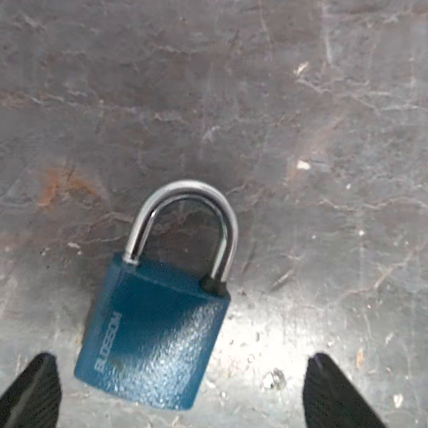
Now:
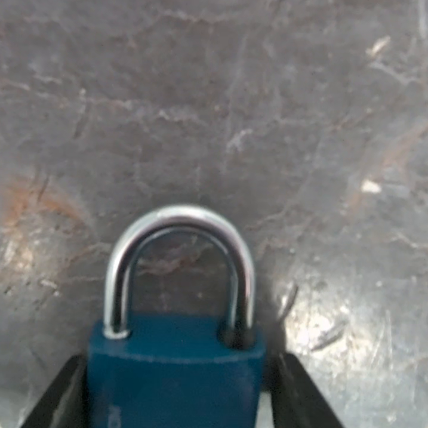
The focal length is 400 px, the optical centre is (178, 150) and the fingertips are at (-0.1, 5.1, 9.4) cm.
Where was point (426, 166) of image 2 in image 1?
[340, 150]
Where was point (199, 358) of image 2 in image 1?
[186, 291]
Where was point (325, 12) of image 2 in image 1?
[264, 46]
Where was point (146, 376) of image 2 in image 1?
[147, 293]
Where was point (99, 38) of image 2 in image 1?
[114, 64]
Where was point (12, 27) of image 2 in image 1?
[53, 57]
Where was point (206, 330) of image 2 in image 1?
[190, 278]
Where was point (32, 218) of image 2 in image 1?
[62, 195]
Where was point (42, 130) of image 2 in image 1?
[72, 129]
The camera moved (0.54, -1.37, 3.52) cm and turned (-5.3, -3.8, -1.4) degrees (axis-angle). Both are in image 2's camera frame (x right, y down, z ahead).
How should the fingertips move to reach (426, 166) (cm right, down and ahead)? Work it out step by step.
Same point in image 1: (340, 150)
Lens distortion: small
Without the rotation = (340, 150) rotated by (5.3, 3.8, 1.4) degrees = (373, 117)
Disparity in x = 373 − 426 = -53 px
Pixels from centre = 373 − 178 = 195 px
Depth = (focal length × move right − pixels from centre × move ahead) / disparity = (400 × 0.54 − 195 × 3.52) / (-53) = (216 − 686.4) / (-53) = -470.4 / (-53) = 8.9 cm
Right of the camera = (x − centre x) × depth / focal length = (426 − 178) × 8.9 / 400 = 5.5 cm
Down from the camera = (y − centre y) × depth / focal length = (166 − 150) × 8.9 / 400 = 0.4 cm
From the fingertips = (right, down, depth) − fingertips = (5.5, 0.4, 8.9) − (-0.1, 5.1, 9.4) = (5.6, -4.7, -0.5) cm
Between the fingers? no
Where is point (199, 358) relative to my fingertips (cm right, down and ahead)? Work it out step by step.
Same point in image 1: (186, 291)
Lens distortion: small
Without the rotation = (186, 291) rotated by (5.3, 3.8, 1.4) degrees = (209, 251)
Disparity in y = 251 − 358 = -107 px
Pixels from centre = 251 − 150 = 101 px
Depth = (focal length × move down − pixels from centre × move ahead) / disparity = (400 × (-1.37) − 101 × 3.52) / (-107) = (-548 − 355.52) / (-107) = -903.52 / (-107) = 8.4 cm
Right of the camera ≈ 0.4 cm
Down from the camera ≈ 4.1 cm
From the fingertips = (right, down, depth) − fingertips = (0.4, 4.1, 8.4) − (-0.1, 5.1, 9.4) = (0.5, -1.0, -1.0) cm
Between the fingers? maybe
